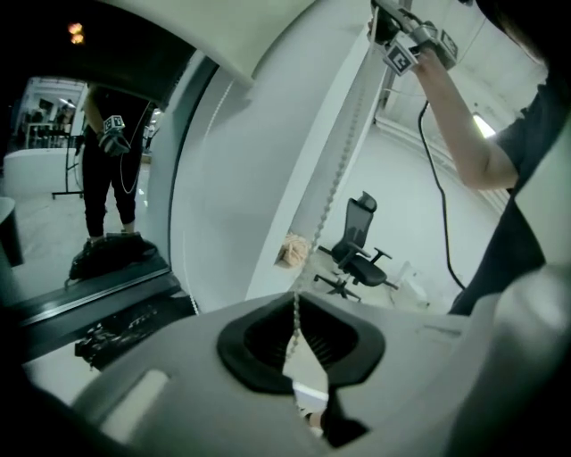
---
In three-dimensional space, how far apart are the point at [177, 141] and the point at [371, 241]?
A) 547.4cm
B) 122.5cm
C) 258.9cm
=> C)
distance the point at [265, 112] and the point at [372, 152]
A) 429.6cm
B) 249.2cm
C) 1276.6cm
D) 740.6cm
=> B)
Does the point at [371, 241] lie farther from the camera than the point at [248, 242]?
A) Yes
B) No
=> A)
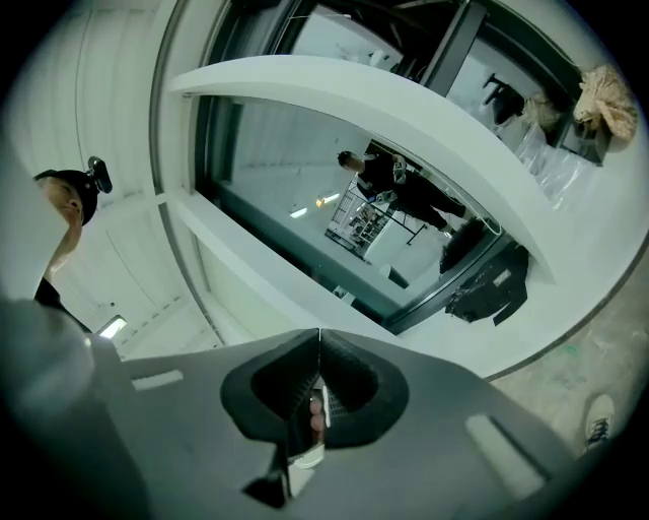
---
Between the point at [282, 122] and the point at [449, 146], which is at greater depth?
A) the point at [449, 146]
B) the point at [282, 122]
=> B)
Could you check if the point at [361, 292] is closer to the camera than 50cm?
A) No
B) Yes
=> A)
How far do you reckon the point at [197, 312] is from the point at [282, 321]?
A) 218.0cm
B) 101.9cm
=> A)
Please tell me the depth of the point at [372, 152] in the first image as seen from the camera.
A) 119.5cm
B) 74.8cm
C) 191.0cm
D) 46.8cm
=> C)
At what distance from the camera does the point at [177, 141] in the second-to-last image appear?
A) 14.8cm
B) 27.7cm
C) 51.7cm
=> B)
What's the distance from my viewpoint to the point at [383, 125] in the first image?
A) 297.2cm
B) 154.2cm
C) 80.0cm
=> B)
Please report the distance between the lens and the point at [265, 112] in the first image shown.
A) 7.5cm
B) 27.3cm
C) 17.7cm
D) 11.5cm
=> C)
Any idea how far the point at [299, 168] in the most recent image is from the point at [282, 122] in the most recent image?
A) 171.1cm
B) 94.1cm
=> B)
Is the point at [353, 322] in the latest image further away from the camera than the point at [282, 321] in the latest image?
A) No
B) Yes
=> A)
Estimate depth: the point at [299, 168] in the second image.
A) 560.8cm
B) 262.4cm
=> B)
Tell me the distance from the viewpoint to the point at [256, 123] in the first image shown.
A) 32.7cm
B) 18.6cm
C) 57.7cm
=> B)
